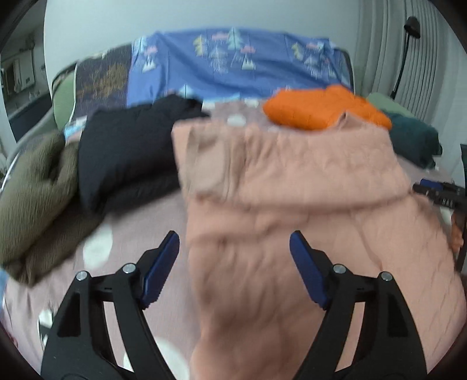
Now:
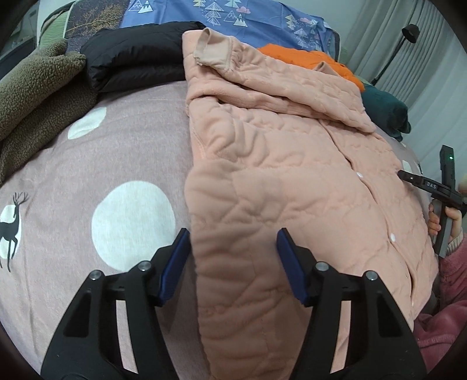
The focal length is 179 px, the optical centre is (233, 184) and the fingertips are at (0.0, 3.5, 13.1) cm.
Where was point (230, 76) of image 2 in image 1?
[232, 202]
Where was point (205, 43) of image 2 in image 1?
[196, 151]
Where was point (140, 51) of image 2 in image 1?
[125, 171]
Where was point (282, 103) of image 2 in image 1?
[301, 219]
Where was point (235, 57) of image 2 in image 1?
[237, 164]
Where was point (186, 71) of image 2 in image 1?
[181, 191]
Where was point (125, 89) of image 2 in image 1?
[127, 207]
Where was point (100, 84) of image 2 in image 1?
[97, 210]
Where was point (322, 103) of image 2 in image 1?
[351, 199]
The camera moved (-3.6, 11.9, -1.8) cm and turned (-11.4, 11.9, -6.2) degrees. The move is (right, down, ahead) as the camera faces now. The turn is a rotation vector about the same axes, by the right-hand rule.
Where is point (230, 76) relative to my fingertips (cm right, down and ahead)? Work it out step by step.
Same point in image 1: (232, 202)
Lens distortion: too large to triangulate
Depth by eye ≈ 20.0 cm
Right of the camera ≈ -0.4 cm
Down from the camera ≈ -13.9 cm
From the fingertips = (right, down, depth) - fingertips = (-0.4, -13.9, 20.0) - (0.0, 3.5, 13.1) = (-0.4, -17.4, 6.9) cm
Is that point where the fingertips would close? no
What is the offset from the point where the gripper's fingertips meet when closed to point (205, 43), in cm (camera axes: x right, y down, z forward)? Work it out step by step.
Same point in image 1: (196, 151)
Lens distortion: too large to triangulate
Depth by eye ≈ 19.3 cm
Right of the camera ≈ -3.9 cm
Down from the camera ≈ -19.9 cm
From the fingertips = (right, down, depth) - fingertips = (-3.9, -19.9, 19.3) - (0.0, 3.5, 13.1) = (-3.9, -23.4, 6.2) cm
Is that point where the fingertips would close? no
